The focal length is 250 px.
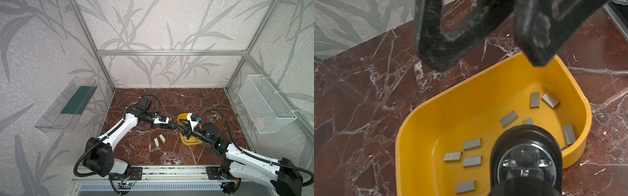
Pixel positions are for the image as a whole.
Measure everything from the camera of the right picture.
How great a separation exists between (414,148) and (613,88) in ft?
0.975

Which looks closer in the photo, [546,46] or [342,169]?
[546,46]

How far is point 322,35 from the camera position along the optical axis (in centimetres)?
78.2

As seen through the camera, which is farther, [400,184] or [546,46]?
[400,184]

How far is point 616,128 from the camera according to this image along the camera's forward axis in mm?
289

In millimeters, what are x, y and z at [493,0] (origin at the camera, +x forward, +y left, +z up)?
(135, -13, 49)

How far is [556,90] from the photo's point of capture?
1.137 ft

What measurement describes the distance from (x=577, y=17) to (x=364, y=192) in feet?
1.414

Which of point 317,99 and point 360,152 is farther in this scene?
point 317,99

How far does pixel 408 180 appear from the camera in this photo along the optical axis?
13.09 inches

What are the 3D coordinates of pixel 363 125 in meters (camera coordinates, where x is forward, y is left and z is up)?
(0.523, 0.194, -0.051)

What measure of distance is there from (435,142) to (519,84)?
156 millimetres

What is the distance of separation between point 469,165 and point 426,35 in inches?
10.81

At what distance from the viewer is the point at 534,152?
0.112 meters

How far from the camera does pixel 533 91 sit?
374mm

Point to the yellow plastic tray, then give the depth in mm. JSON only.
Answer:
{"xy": [420, 180], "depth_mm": 350}

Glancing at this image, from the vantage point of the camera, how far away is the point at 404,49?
61.4 centimetres

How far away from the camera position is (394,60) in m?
0.604
